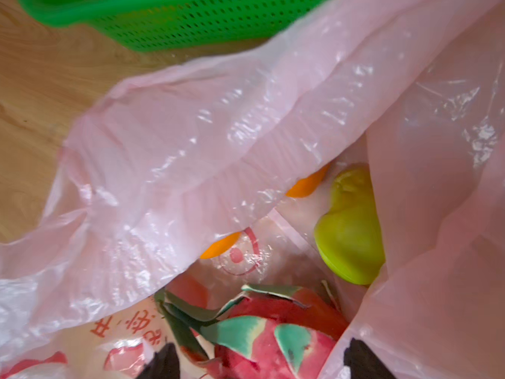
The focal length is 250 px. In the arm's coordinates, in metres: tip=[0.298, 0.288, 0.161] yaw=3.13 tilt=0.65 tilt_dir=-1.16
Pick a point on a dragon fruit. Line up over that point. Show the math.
Dragon fruit: at (274, 332)
Spot straight below the gripper: (298, 302)
Error right in the picture ~ -0.012 m
Error up in the picture ~ -0.012 m
Picture right, in the arm's axes = (cos(yaw), sin(yaw)) = (cos(3.13), sin(3.13)) = (-1.000, 0.012)
Picture up, in the arm's axes = (-sin(yaw), cos(yaw)) = (-0.012, -1.000)
Move = error right * picture right + error up * picture up = -0.012 * (-1.000, 0.012) + (-0.012) * (-0.012, -1.000) = (0.012, 0.012) m
Target = tip + move = (0.298, 0.288) + (0.012, 0.012) = (0.310, 0.300) m
Distance to move = sqrt(0.012**2 + 0.012**2) = 0.017 m
Lined up already (within 0.02 m)? 0.017 < 0.02, so yes
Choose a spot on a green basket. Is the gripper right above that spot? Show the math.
Green basket: at (149, 20)
Spot straight below the gripper: (298, 302)
Error right in the picture ~ -0.125 m
Error up in the picture ~ 0.222 m
Picture right, in the arm's axes = (cos(yaw), sin(yaw)) = (cos(3.13), sin(3.13)) = (-1.000, 0.012)
Picture up, in the arm's axes = (-sin(yaw), cos(yaw)) = (-0.012, -1.000)
Move = error right * picture right + error up * picture up = -0.125 * (-1.000, 0.012) + 0.222 * (-0.012, -1.000) = (0.122, -0.224) m
Target = tip + move = (0.298, 0.288) + (0.122, -0.224) = (0.420, 0.064) m
Distance to move = sqrt(0.122**2 + (-0.224)**2) = 0.255 m
Lined up (within 0.02 m)? 0.255 >= 0.02, so no
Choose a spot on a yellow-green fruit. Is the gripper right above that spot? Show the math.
Yellow-green fruit: at (347, 233)
Spot straight below the gripper: (298, 302)
Error right in the picture ~ 0.033 m
Error up in the picture ~ 0.044 m
Picture right, in the arm's axes = (cos(yaw), sin(yaw)) = (cos(3.13), sin(3.13)) = (-1.000, 0.012)
Picture up, in the arm's axes = (-sin(yaw), cos(yaw)) = (-0.012, -1.000)
Move = error right * picture right + error up * picture up = 0.033 * (-1.000, 0.012) + 0.044 * (-0.012, -1.000) = (-0.034, -0.044) m
Target = tip + move = (0.298, 0.288) + (-0.034, -0.044) = (0.264, 0.244) m
Distance to move = sqrt((-0.034)**2 + (-0.044)**2) = 0.056 m
Lined up (within 0.02 m)? 0.056 >= 0.02, so no
